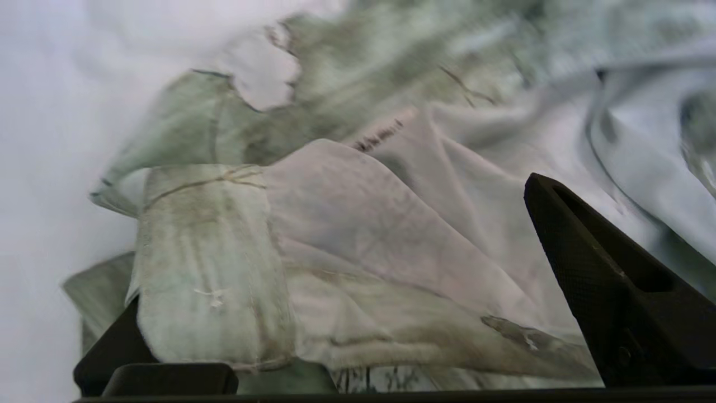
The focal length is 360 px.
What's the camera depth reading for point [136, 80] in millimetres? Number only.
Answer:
174
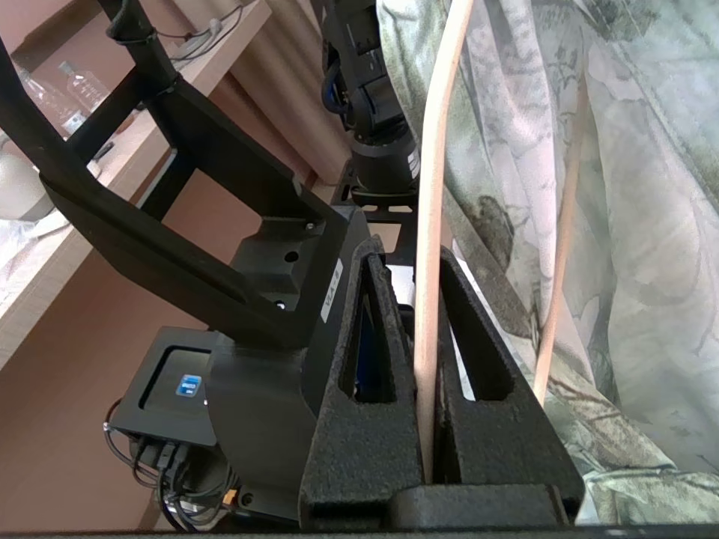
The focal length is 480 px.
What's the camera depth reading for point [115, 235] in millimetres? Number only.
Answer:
211
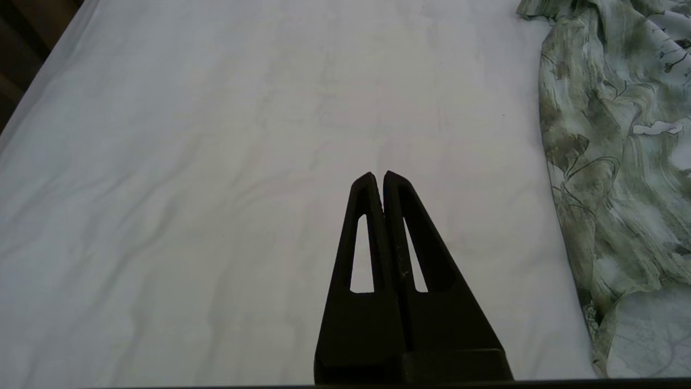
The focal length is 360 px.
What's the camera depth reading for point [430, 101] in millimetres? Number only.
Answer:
411
